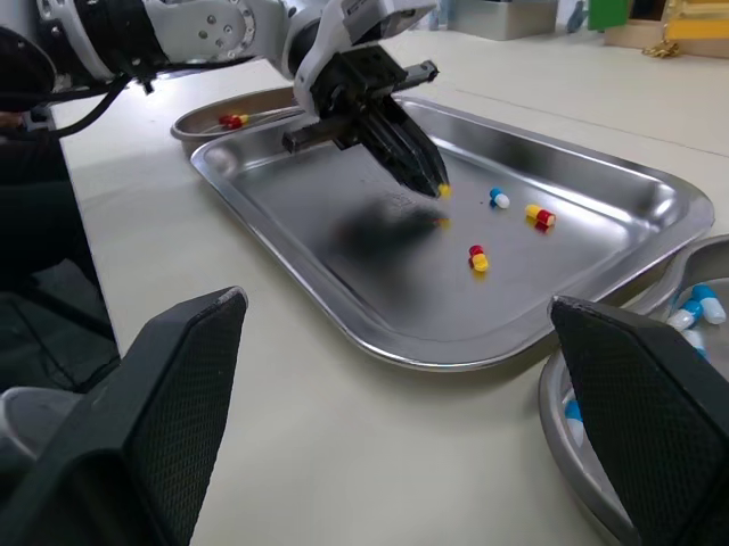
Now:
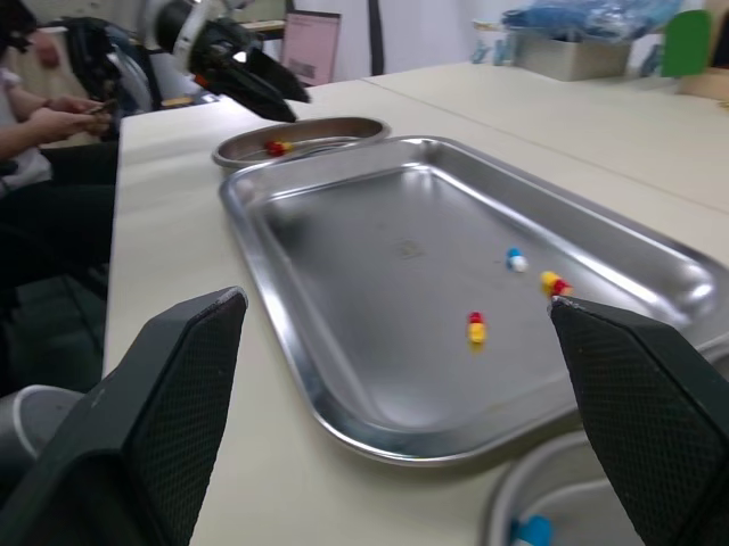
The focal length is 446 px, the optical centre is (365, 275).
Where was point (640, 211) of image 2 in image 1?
[597, 147]
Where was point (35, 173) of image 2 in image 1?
out of view
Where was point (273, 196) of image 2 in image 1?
[249, 164]
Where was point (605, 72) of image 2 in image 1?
[536, 29]
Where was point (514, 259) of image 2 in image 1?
[498, 198]
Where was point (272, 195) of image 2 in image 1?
[247, 163]
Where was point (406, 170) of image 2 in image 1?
hidden
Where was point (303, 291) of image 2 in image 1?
[304, 247]
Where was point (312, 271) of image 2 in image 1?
[307, 229]
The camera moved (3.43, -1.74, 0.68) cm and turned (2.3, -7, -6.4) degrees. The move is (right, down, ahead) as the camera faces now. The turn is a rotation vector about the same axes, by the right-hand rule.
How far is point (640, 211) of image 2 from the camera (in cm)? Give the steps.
Same point in image 1: (597, 147)
Lens distortion: small
Corrected for the turn = (597, 147) rotated by (-2.3, 7, 6.4) degrees = (682, 189)
Shift in x = 682 - 640 = 42 px
Pixels from centre = 682 - 365 = 317 px
Depth = (focal length · move right - pixels from centre · move ahead) / shift = (446 · 3.43 - 317 · 0.68) / 42 = (1529.78 - 215.56) / 42 = 1314.22 / 42 = 31.3 cm
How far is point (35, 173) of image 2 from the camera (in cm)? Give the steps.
Same point in image 1: out of view, so can't triangulate
Depth by eye ≈ 103.0 cm
